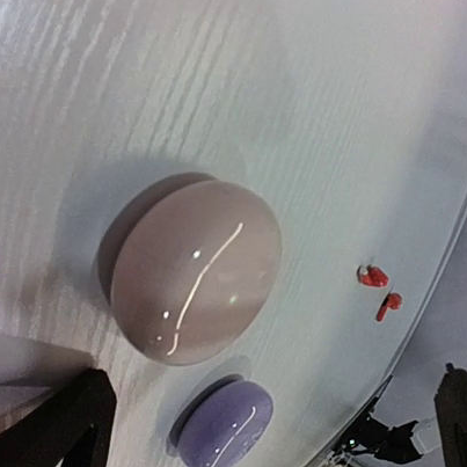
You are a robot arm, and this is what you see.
Along the image's horizontal axis, which side of the closed whitish round charging case at pixel (195, 269) do the jaws fall on?
right

As seen in the picture, which way should the gripper move horizontally to close the gap between itself and the closed lilac case at pixel (224, 431)?
left

The closed whitish round charging case at pixel (195, 269) is where the closed lilac case at pixel (224, 431) needs to go. Does it have to move closer to the camera or farther from the camera?
closer

In the image, should the closed lilac case at pixel (224, 431) move up or down to reach the closed whitish round charging case at pixel (195, 269)?
up

